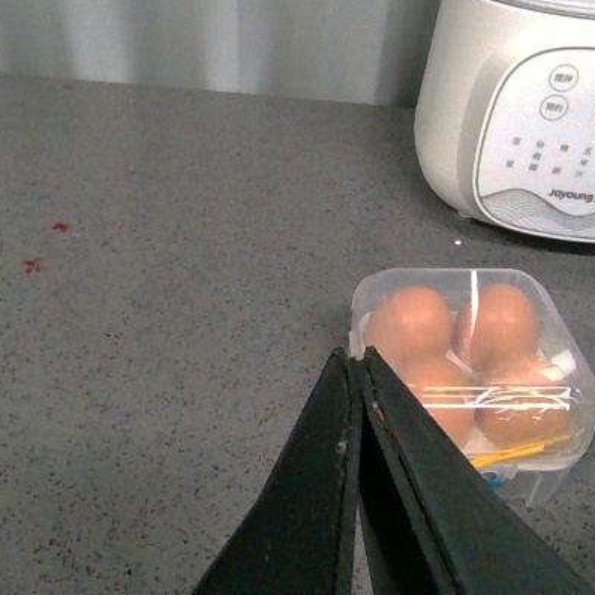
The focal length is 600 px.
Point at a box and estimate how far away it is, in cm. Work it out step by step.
Location: (529, 391)
Endpoints: (393, 270), (584, 450)
Apparent span = sqrt((584 - 393)^2 + (450 - 270)^2) = 262 px
Actual span ≈ 11.3 cm
Distance from the camera = focal length * actual span / apparent span = 600 * 11.3 / 262 = 25.9 cm
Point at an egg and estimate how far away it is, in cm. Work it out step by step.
Location: (409, 325)
Endpoints: (364, 334), (451, 316)
Apparent span = sqrt((451 - 364)^2 + (334 - 316)^2) = 89 px
Actual span ≈ 4.4 cm
Distance from the camera = focal length * actual span / apparent span = 600 * 4.4 / 89 = 29.7 cm
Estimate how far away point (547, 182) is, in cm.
39.6
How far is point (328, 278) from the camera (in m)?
0.395
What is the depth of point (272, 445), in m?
0.282
